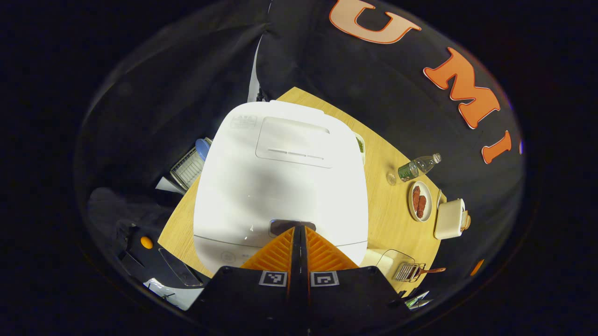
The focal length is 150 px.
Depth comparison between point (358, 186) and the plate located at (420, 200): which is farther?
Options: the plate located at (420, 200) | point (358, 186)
the plate located at (420, 200)
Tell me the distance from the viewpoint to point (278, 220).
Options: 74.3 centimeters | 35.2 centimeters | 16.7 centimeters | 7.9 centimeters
16.7 centimeters
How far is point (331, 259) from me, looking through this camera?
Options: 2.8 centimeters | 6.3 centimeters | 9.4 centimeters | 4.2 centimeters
9.4 centimeters
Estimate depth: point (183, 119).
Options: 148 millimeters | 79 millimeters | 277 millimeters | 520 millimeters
520 millimeters
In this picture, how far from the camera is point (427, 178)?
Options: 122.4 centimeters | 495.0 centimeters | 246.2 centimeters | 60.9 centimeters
60.9 centimeters
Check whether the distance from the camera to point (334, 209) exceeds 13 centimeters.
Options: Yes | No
Yes
